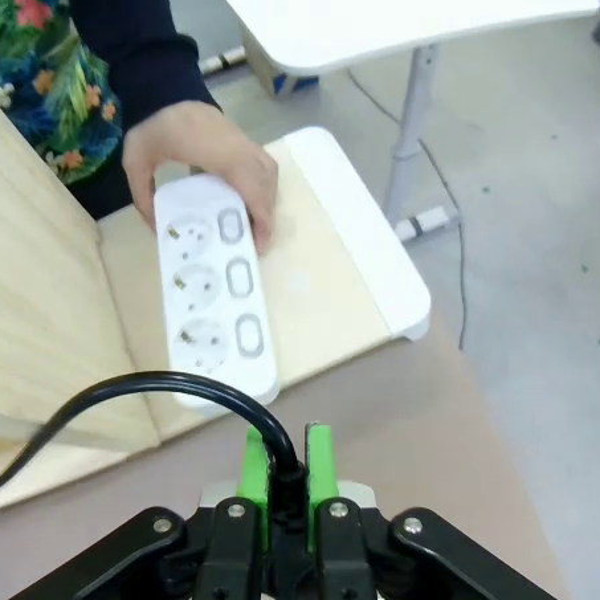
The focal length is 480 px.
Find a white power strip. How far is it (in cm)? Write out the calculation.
Pixel: (216, 313)
Edge pixels: (164, 301), (261, 284)
Size in the image = √((261 − 164)² + (301 − 284)²) = 98 px
Actual size ≈ 7.2 cm
Depth = focal length × actual size / size in the image = 480 × 7.2 / 98 = 35.3 cm
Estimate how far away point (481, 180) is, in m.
1.425
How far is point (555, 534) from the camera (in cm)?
107.0
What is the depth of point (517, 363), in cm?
123.2
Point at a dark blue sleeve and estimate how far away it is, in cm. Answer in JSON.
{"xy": [154, 72], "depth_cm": 34.6}
